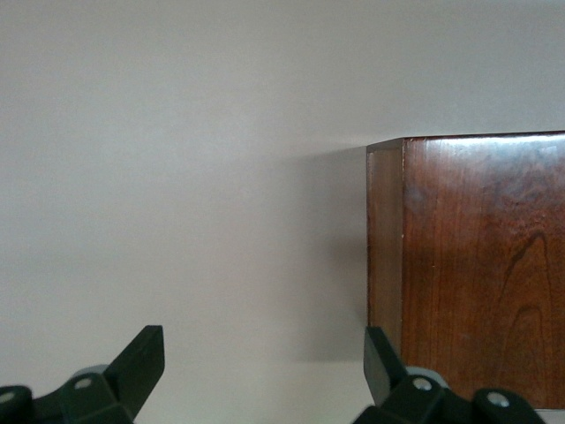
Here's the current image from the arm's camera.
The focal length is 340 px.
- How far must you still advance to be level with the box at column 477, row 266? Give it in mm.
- 238 mm
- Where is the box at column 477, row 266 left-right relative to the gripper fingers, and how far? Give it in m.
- right by 0.237 m
